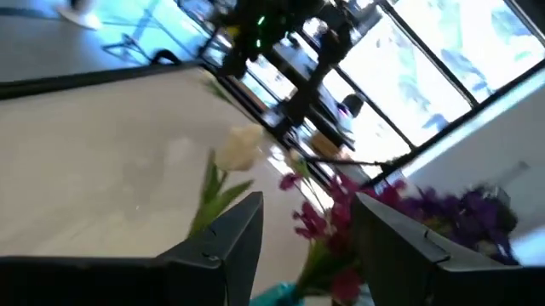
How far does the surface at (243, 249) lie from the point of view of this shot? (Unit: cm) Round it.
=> Somewhere near 7 cm.
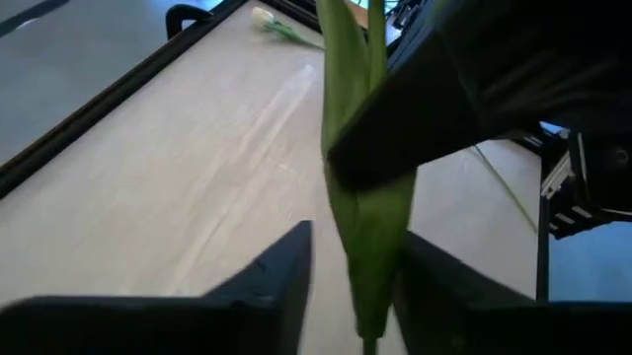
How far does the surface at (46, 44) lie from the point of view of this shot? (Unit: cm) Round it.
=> Somewhere near 154 cm.
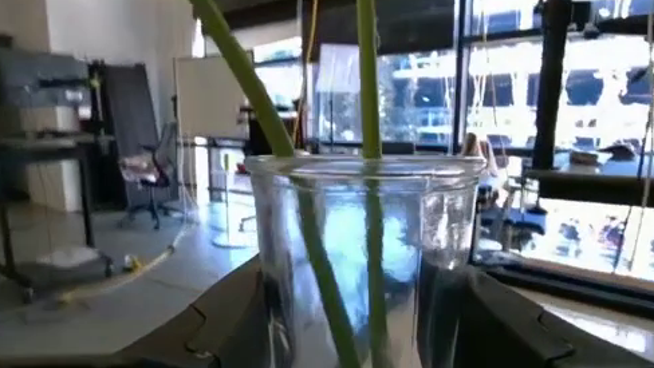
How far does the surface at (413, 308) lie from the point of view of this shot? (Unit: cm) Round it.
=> Somewhere near 8 cm.
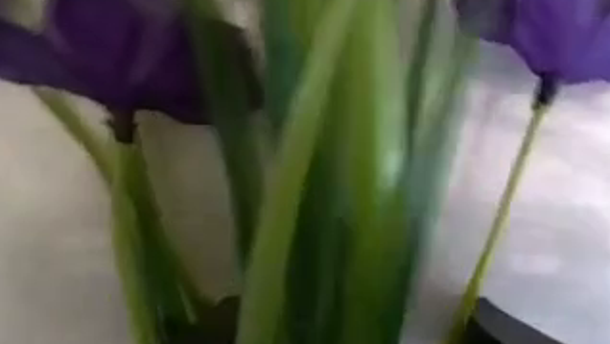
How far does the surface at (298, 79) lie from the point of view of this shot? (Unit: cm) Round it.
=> Somewhere near 10 cm.
